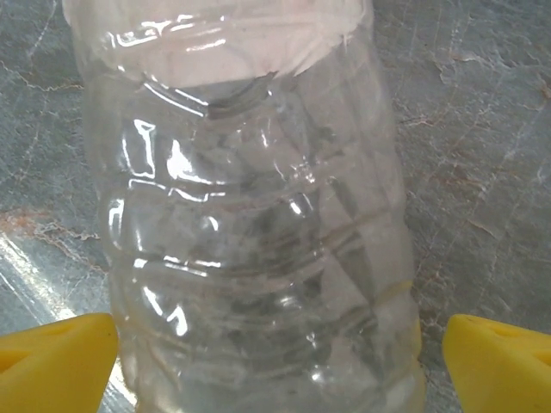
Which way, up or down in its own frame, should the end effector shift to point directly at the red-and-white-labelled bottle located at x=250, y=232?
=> Up.
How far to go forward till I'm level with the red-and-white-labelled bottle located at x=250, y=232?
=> Roughly 0.8in.
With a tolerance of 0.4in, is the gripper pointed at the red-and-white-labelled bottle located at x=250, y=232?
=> No.
